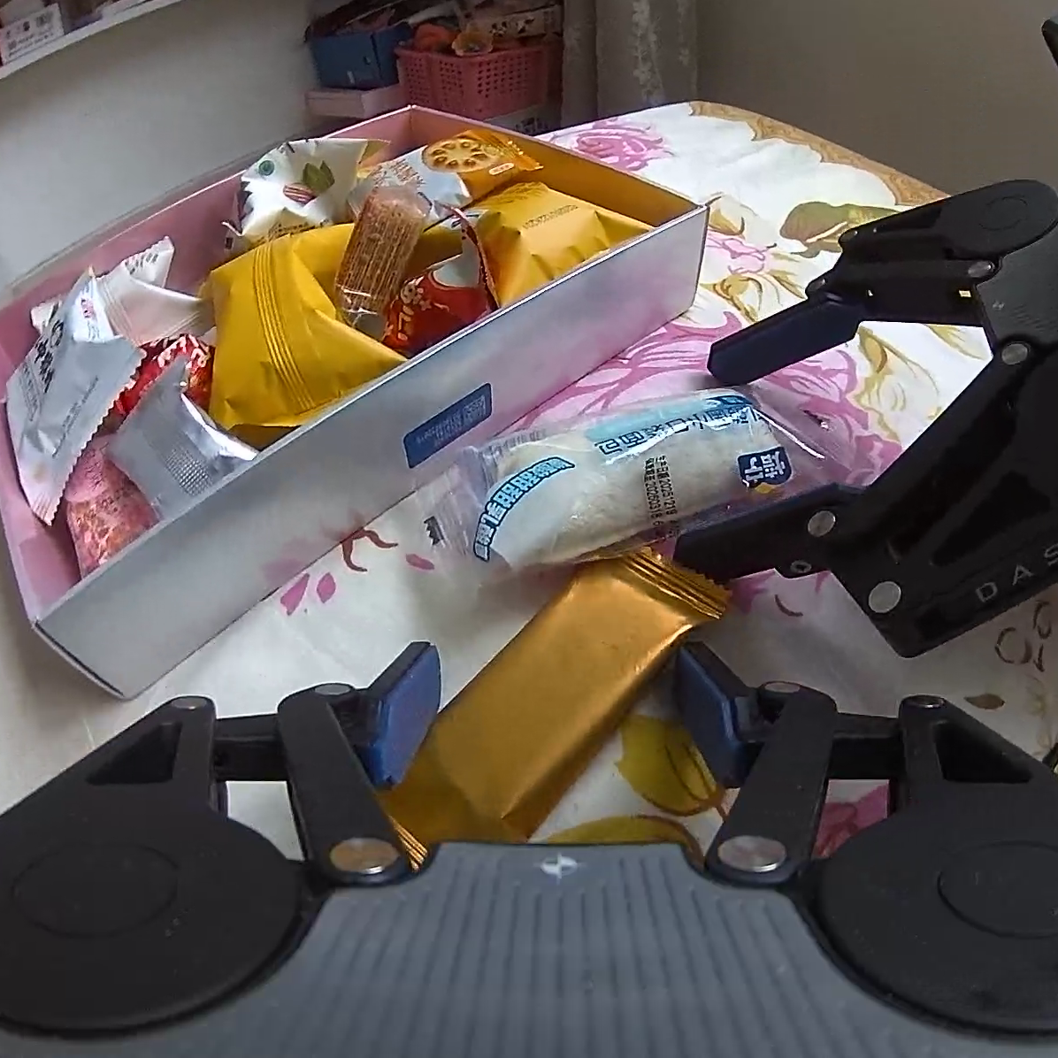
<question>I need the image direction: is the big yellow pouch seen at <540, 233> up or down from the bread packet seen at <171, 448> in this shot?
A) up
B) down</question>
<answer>A</answer>
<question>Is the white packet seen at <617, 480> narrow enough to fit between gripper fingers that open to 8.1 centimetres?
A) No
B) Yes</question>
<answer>B</answer>
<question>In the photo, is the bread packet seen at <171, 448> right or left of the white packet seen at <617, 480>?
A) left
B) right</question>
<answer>A</answer>
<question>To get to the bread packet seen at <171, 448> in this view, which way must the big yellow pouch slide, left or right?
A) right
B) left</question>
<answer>B</answer>
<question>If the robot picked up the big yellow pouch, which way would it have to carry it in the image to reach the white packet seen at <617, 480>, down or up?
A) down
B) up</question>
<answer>A</answer>
